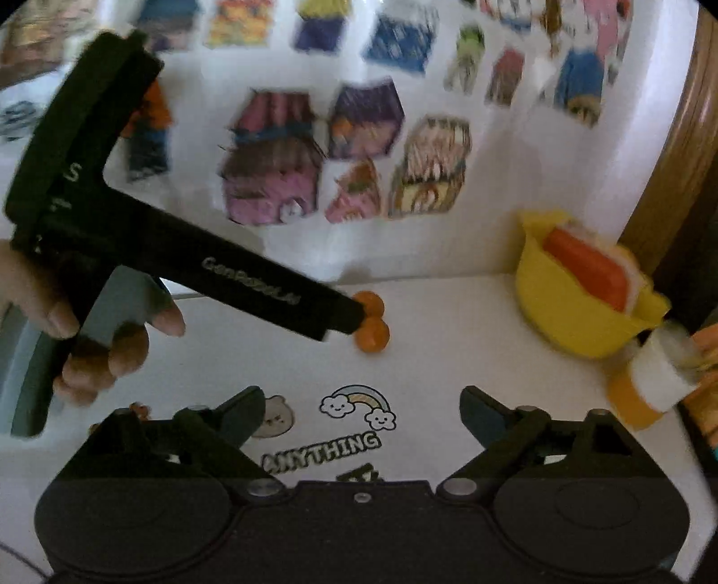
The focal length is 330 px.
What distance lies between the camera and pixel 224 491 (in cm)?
5.1

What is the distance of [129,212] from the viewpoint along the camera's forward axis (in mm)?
85

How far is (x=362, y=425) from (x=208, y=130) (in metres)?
0.242

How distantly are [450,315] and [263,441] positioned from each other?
229 millimetres

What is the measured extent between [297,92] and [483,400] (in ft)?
0.706

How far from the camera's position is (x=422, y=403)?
26.3 cm

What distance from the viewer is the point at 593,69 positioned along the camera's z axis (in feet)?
0.788

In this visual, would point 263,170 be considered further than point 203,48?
Yes

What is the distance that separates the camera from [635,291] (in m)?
0.251

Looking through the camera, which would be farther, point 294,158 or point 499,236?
point 499,236

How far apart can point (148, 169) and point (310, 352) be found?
199mm

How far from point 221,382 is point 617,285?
369 millimetres

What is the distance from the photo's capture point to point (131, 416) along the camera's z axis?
0.072 m

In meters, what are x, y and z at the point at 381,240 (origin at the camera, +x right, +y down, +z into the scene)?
(0.018, -0.067, 0.316)

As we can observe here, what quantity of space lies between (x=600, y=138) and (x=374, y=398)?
0.435m

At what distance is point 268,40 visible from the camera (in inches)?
6.23

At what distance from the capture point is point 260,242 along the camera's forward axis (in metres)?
0.270

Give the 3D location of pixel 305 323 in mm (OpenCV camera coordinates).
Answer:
(-21, 5, 123)

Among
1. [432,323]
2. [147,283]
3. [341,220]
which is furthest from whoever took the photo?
[432,323]

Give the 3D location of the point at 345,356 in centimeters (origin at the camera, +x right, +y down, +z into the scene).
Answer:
(-1.5, 4.0, 28.2)

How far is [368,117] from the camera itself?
0.219m

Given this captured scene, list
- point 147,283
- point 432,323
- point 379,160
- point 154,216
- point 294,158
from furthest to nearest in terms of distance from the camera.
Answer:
point 432,323 > point 379,160 > point 294,158 > point 147,283 > point 154,216

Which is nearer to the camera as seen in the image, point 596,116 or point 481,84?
point 481,84
